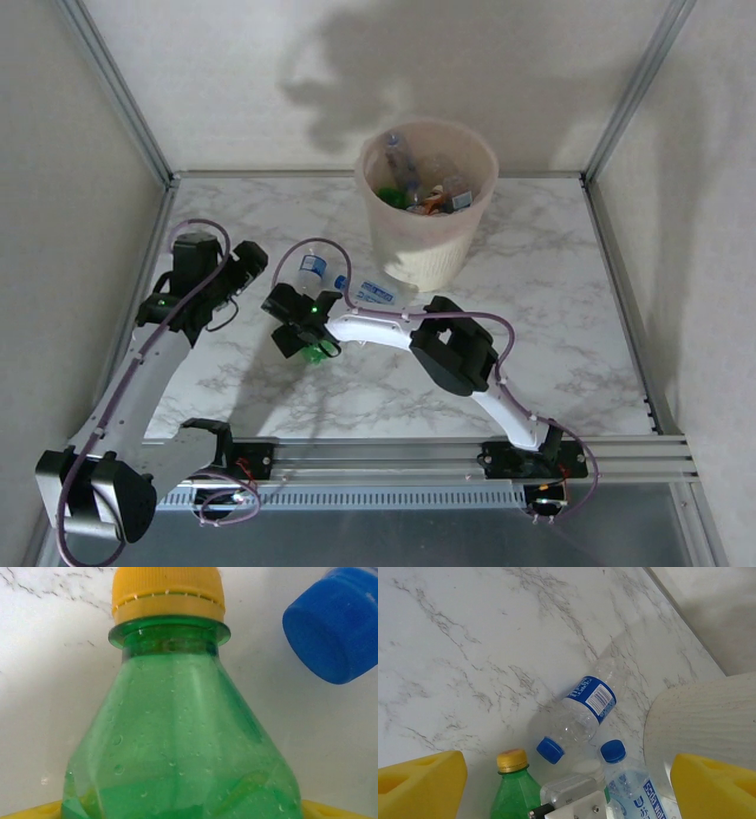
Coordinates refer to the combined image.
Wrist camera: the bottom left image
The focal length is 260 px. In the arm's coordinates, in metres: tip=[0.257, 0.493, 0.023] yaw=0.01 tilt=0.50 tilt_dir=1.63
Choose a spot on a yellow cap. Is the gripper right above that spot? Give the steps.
Yellow cap: at (168, 586)
Spot straight below the gripper: (188, 812)
Error right in the picture ≈ -0.003 m
Error up in the picture ≈ 0.063 m
Picture right, in the arm's axes = (cos(yaw), sin(yaw)) = (cos(0.01), sin(0.01)) = (1.000, 0.010)
Picture up, in the arm's axes = (-sin(yaw), cos(yaw)) = (-0.010, 1.000)
Move = error right · picture right + error up · picture up = -0.003 · (1.000, 0.010) + 0.063 · (-0.010, 1.000) = (-0.004, 0.063) m
Goal = tip + move = (0.257, 0.493) + (-0.004, 0.063) = (0.253, 0.556) m
Length of the move = √((-0.004)² + 0.063²) = 0.063 m
Lined up (within 0.02 m)? 0.063 ≥ 0.02, so no
